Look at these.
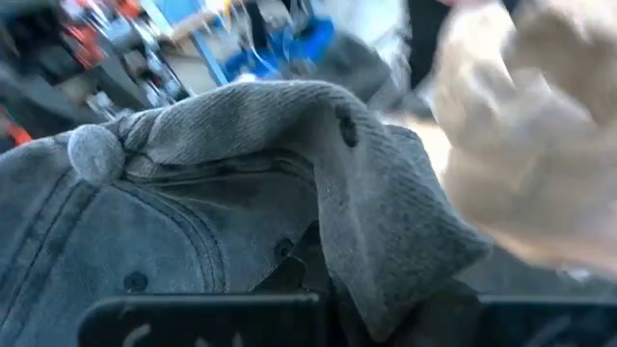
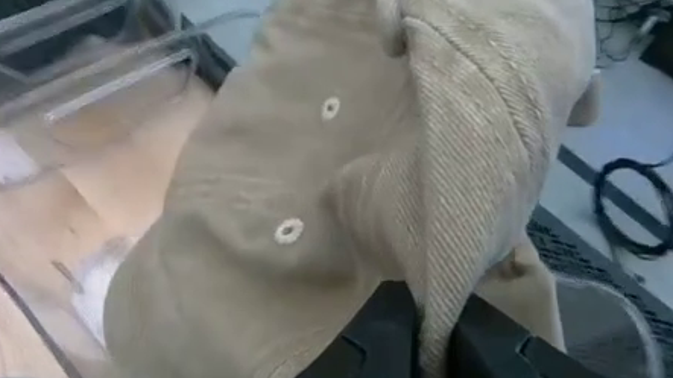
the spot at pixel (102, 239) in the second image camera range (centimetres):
29.6
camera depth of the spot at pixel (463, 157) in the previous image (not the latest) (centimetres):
30.2
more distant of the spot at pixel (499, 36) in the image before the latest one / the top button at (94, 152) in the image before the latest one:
spot at pixel (499, 36) in the image before the latest one
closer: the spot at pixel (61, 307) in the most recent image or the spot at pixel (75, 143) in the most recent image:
spot at pixel (61, 307) in the most recent image
